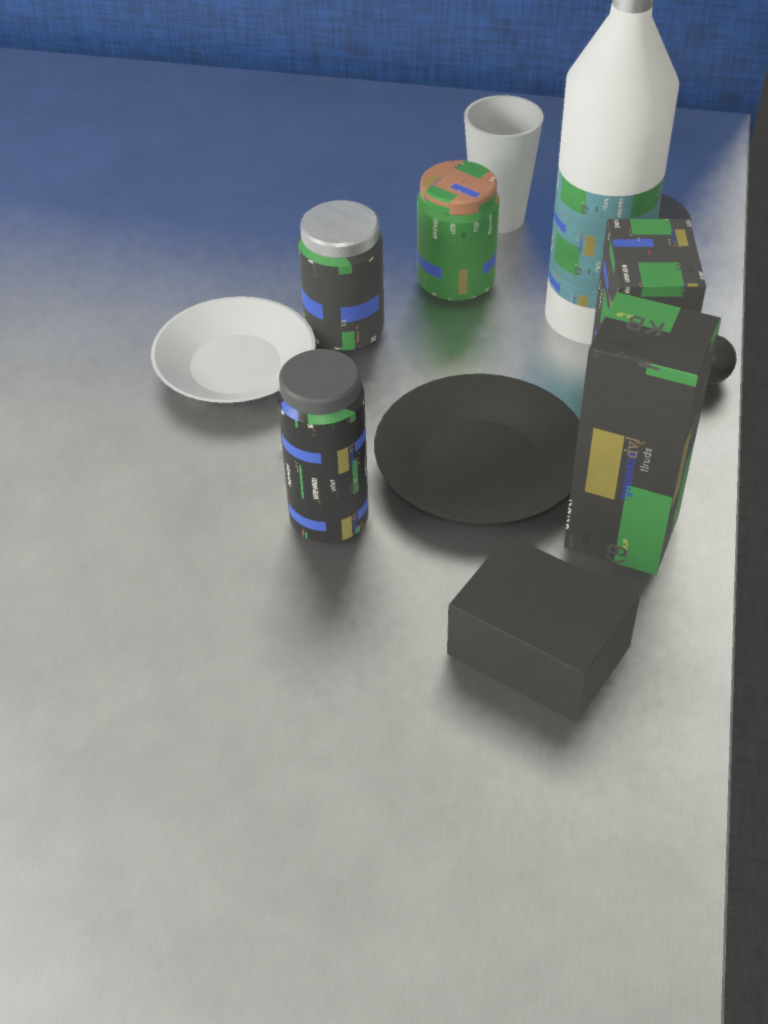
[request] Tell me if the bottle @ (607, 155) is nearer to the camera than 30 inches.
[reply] No.
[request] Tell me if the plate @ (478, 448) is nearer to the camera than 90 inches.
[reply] Yes.
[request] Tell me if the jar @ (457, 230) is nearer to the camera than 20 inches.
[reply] No.
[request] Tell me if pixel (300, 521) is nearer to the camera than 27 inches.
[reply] No.
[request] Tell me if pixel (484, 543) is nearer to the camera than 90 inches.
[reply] Yes.
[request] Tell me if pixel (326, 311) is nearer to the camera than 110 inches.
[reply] Yes.
